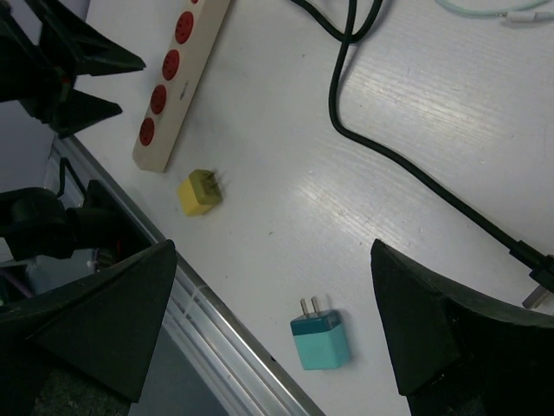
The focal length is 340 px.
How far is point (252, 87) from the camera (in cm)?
37.1
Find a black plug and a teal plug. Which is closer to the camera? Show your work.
Black plug: at (538, 278), depth: about 19.8 cm
Teal plug: at (320, 341), depth: about 29.0 cm
Comparison: 19.8 < 29.0
Closer to the camera: black plug
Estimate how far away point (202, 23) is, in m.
0.38
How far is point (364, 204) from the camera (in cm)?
29.4
